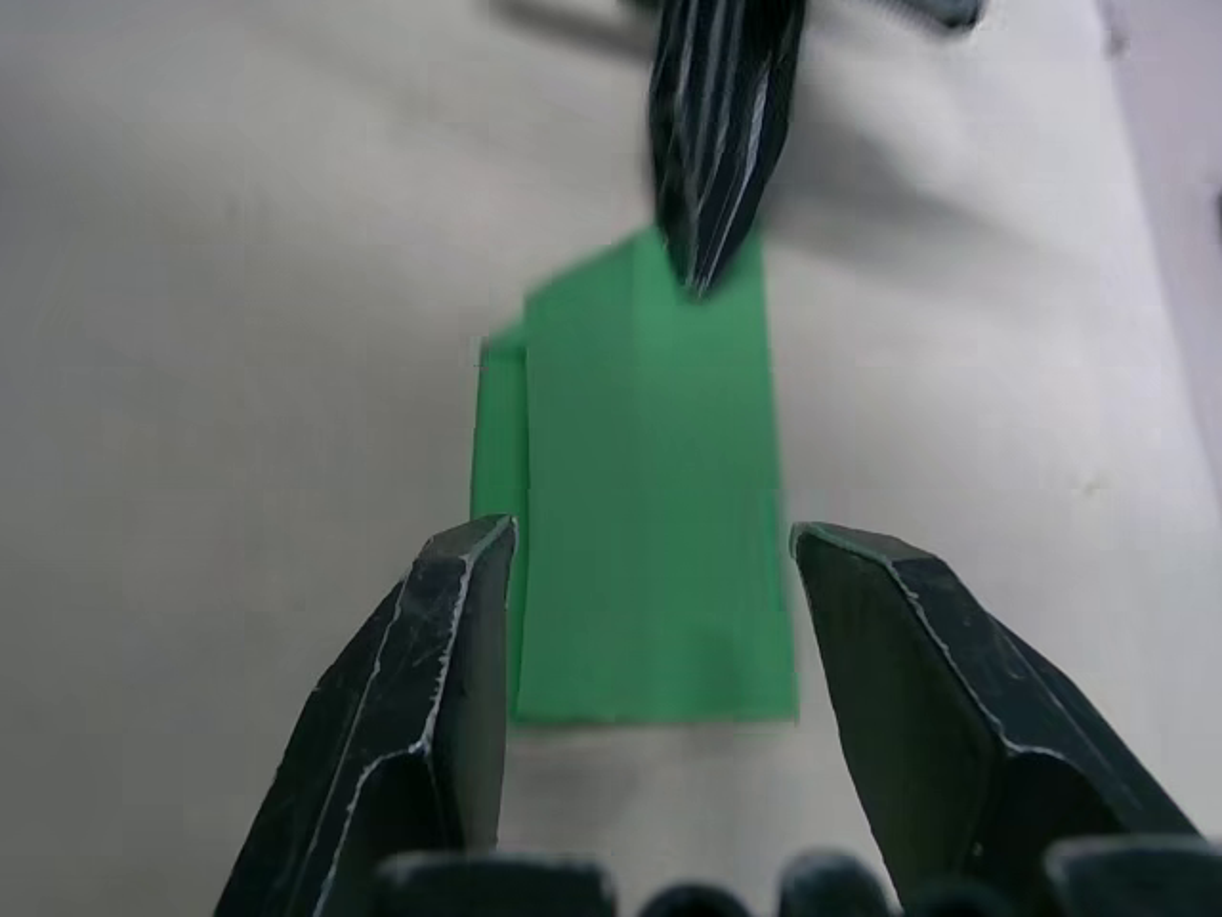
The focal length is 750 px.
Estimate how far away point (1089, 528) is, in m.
0.21
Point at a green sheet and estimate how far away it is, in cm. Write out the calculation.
Location: (625, 428)
Opposite edges: (607, 252), (644, 721)
Size in pixels = √((644 - 607)² + (721 - 252)²) = 470 px
Real size ≈ 10.1 cm
Depth = focal length × real size / size in pixels = 750 × 10.1 / 470 = 16.1 cm
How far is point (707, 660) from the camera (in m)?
0.15
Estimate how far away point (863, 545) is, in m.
0.09
